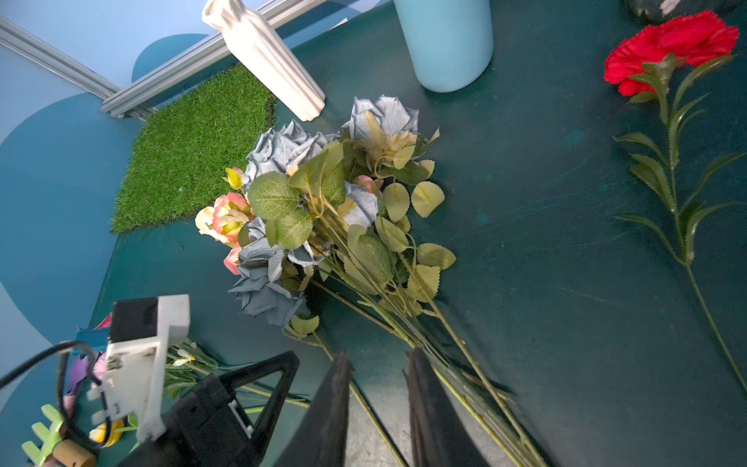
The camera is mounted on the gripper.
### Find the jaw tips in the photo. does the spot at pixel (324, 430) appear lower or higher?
In the photo, the spot at pixel (324, 430) appears lower than the jaw tips.

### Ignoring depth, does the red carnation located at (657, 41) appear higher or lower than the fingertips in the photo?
In the photo, the red carnation located at (657, 41) appears higher than the fingertips.

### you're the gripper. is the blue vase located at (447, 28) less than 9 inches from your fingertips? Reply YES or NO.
NO

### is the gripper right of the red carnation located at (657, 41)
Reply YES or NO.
NO

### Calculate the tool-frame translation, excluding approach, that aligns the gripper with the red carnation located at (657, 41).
Go 233 millimetres right and 115 millimetres up.

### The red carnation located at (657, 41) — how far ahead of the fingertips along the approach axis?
Roughly 192 millimetres ahead of the tips.

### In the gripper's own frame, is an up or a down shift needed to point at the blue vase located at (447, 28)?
You'd move up.

